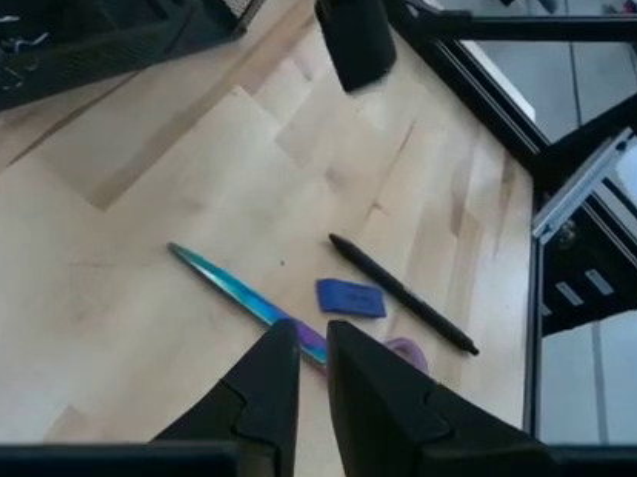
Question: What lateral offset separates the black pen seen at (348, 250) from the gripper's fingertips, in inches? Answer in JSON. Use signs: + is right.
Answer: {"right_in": 1.6}

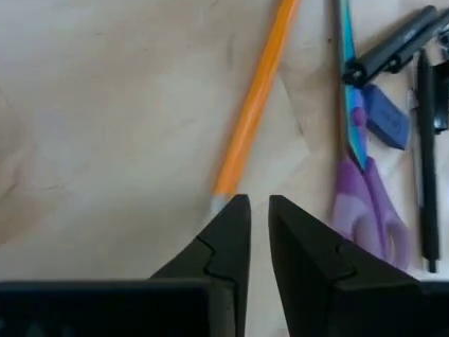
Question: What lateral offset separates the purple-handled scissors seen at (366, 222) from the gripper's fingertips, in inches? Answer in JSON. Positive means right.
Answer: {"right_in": 2.2}

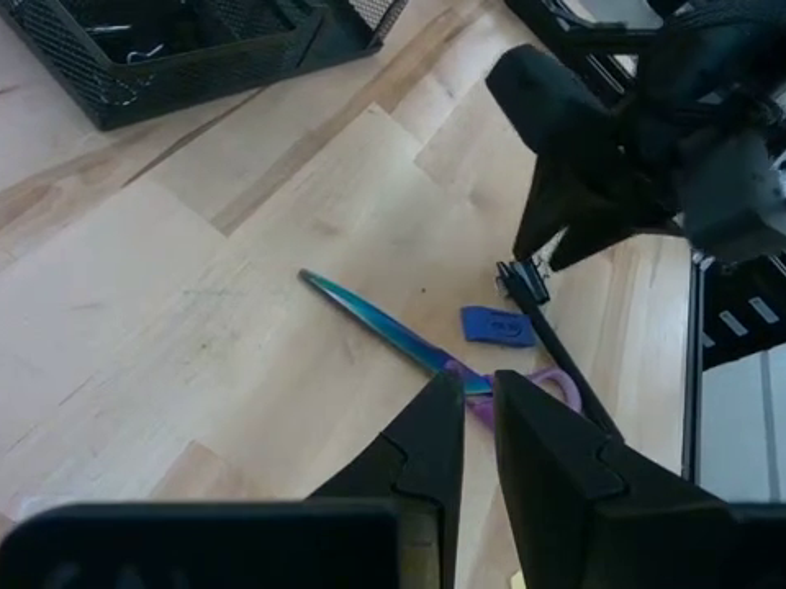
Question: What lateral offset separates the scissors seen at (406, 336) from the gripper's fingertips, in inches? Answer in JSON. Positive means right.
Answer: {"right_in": -0.9}

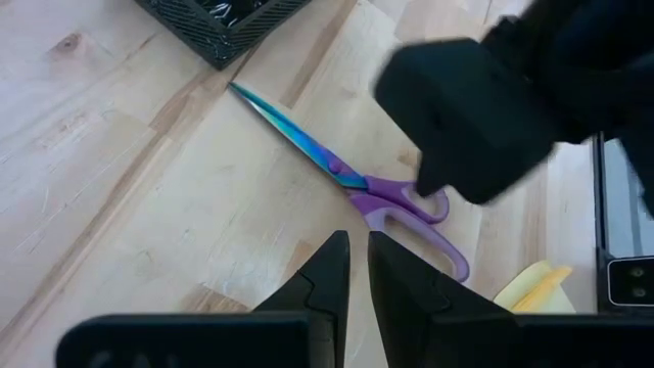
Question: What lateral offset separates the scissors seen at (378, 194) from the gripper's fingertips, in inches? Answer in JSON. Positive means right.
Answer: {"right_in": 0.9}

